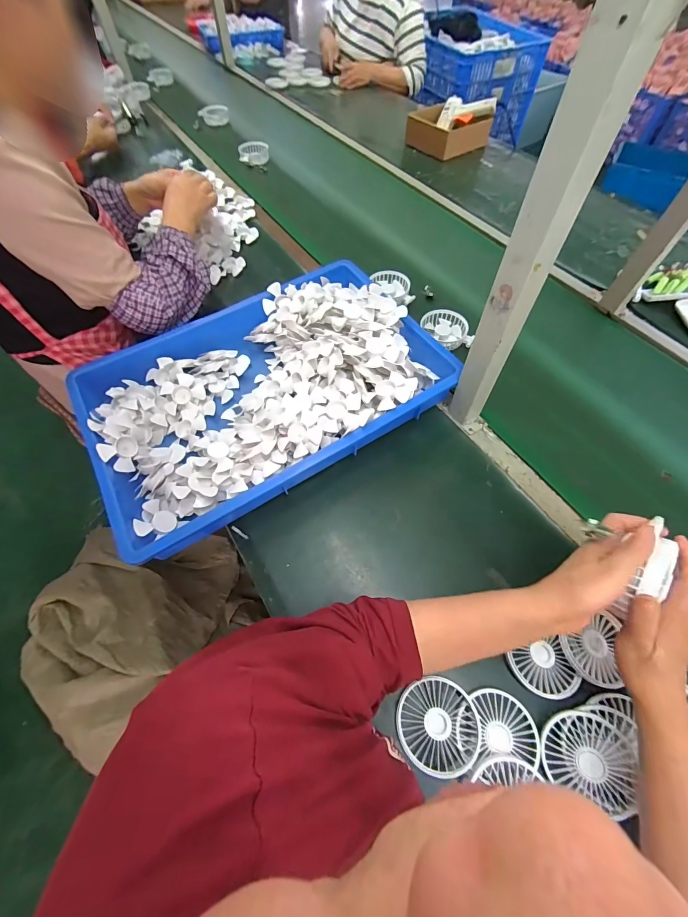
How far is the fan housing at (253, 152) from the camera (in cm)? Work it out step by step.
Endpoints: (238, 153), (269, 153)
Actual size ≈ 9.4 cm
Apparent size = 269 − 238 = 31 px
Focal length ≈ 350 px
Depth = focal length × actual size / apparent size = 350 × 9.4 / 31 = 106.1 cm
